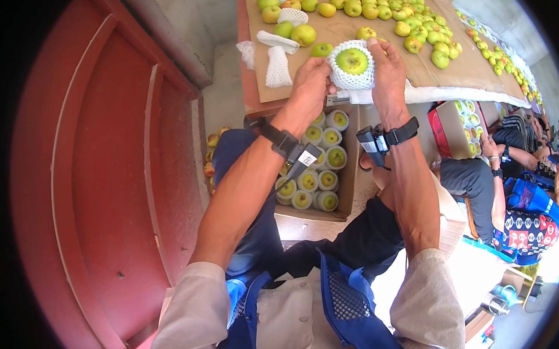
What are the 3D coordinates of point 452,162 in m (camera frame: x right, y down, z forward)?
(0.581, -0.044, 0.425)

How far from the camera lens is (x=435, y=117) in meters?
0.702

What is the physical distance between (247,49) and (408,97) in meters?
0.462

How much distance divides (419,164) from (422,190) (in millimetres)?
45

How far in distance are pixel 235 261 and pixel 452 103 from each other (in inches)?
41.79

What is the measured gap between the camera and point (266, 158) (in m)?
0.278

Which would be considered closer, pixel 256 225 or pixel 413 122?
pixel 413 122

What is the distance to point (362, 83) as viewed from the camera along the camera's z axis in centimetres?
27.1

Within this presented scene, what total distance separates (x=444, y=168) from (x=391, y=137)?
0.436 m

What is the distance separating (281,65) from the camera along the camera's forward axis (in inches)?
15.61

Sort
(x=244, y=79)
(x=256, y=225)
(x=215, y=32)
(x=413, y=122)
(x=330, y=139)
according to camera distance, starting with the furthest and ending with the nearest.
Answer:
(x=215, y=32), (x=330, y=139), (x=244, y=79), (x=256, y=225), (x=413, y=122)

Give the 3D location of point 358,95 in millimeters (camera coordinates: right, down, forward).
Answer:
(183, -189, 384)

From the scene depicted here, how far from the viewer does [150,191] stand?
1.396 ft

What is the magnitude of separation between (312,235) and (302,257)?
33.0 centimetres

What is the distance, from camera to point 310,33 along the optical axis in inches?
14.93

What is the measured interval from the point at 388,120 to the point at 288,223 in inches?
24.29

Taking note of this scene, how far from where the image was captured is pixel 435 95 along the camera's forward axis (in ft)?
1.260

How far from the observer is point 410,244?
0.261m

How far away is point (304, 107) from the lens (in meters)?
0.275

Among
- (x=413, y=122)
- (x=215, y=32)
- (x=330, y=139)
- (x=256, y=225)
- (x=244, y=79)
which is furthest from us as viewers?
(x=215, y=32)

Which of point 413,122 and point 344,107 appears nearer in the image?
point 413,122

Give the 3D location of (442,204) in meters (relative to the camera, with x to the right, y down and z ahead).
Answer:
(0.687, 0.126, 0.558)

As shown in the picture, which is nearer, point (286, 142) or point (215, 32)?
point (286, 142)
